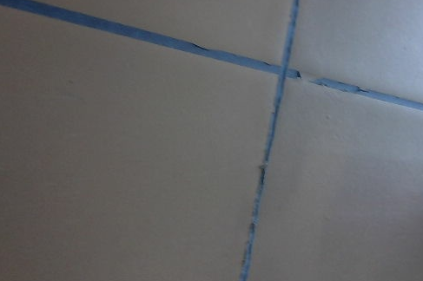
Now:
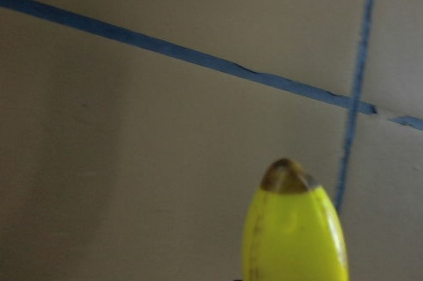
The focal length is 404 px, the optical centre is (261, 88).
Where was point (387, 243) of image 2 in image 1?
[307, 173]
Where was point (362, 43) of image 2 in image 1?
[290, 23]
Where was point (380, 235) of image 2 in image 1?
[302, 168]
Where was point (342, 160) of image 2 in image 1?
[274, 114]
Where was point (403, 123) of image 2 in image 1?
[320, 84]
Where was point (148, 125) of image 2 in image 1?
[125, 95]
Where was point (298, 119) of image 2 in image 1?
[241, 84]
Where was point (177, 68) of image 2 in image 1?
[146, 49]
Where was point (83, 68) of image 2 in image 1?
[71, 52]
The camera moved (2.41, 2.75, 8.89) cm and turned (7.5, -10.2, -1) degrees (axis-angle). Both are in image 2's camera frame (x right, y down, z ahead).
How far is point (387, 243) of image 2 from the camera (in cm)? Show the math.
In image 1: (307, 173)
Lens distortion: small
With the camera's turn undone = (307, 173) rotated by (-7.5, 10.2, 1) degrees = (383, 236)
Disparity in y = 236 − 243 = -7 px, too small to triangulate
Depth ≈ 36.9 cm
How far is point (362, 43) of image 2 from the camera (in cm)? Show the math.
In image 1: (290, 23)
Lens distortion: small
With the camera's turn undone = (290, 23) rotated by (-7.5, 10.2, 1) degrees = (364, 77)
Disparity in y = 77 − 43 = 34 px
Pixels from centre = 77 − 88 = -11 px
Depth = (focal length × move down − pixels from centre × move ahead) / disparity = (404 × 2.75 − (-11) × 8.89) / 34 = (1111 − (-97.79)) / 34 = 1208.79 / 34 = 35.6 cm
